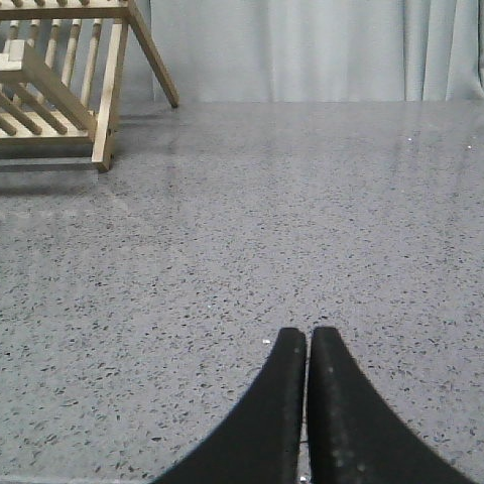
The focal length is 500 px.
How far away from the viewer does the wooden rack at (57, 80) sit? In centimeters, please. 40.0 centimetres
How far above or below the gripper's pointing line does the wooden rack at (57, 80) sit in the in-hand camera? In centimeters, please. 3.8 centimetres up
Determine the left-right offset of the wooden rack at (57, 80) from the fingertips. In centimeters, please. 19.5 centimetres to the left
